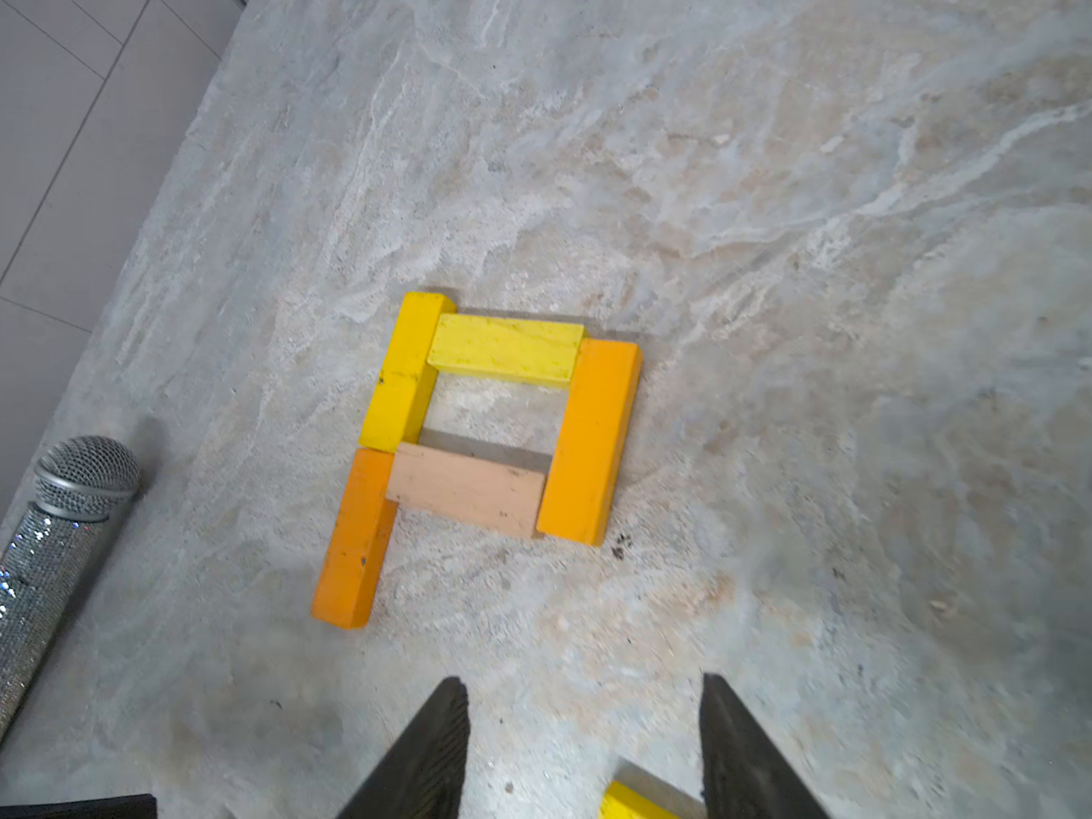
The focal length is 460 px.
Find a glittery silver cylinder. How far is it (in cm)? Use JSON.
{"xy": [52, 547], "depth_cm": 31.1}
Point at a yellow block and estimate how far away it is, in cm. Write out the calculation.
Location: (593, 430)
Opposite edges: (568, 539), (611, 341)
Apparent size = sqrt((611 - 568)^2 + (539 - 341)^2) = 203 px
Physical size ≈ 9.1 cm
Depth = focal length * physical size / apparent size = 460 * 9.1 / 203 = 20.6 cm
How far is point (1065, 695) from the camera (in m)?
0.15
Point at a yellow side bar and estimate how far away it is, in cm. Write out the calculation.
Location: (402, 394)
Opposite edges: (384, 451), (433, 293)
Apparent size = sqrt((433 - 384)^2 + (451 - 293)^2) = 165 px
Physical size ≈ 9.1 cm
Depth = focal length * physical size / apparent size = 460 * 9.1 / 165 = 25.4 cm
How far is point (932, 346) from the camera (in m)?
0.19
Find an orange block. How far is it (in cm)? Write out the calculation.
Location: (361, 533)
Opposite edges: (333, 531), (386, 545)
Apparent size = sqrt((386 - 333)^2 + (545 - 531)^2) = 55 px
Physical size ≈ 3.1 cm
Depth = focal length * physical size / apparent size = 460 * 3.1 / 55 = 25.9 cm
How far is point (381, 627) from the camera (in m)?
0.25
